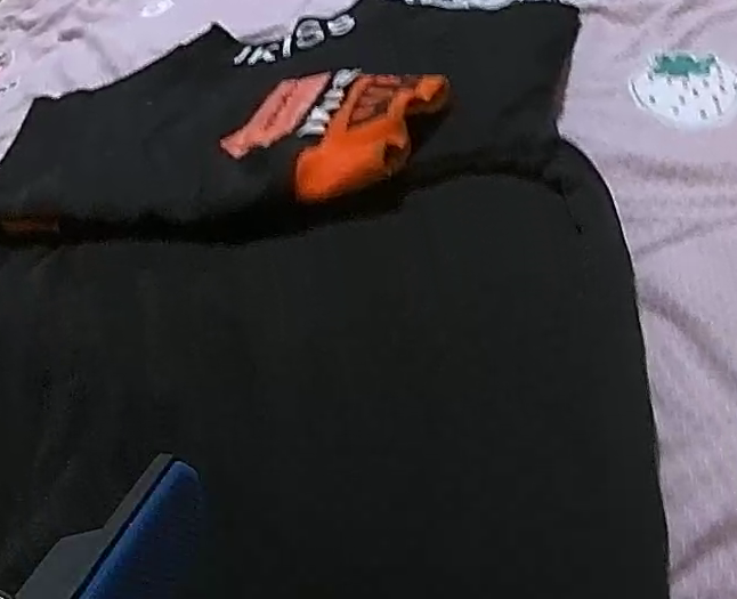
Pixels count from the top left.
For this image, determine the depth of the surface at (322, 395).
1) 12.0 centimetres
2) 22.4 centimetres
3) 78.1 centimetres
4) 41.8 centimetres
2
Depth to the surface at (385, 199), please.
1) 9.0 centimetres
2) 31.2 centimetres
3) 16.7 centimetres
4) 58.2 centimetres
2
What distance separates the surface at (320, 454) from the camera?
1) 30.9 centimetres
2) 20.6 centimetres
2
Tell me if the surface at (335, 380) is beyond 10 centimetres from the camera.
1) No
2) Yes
2
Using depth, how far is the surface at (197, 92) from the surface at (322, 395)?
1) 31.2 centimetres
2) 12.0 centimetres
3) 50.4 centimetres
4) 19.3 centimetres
1
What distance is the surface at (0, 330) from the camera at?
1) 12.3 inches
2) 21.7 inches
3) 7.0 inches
1
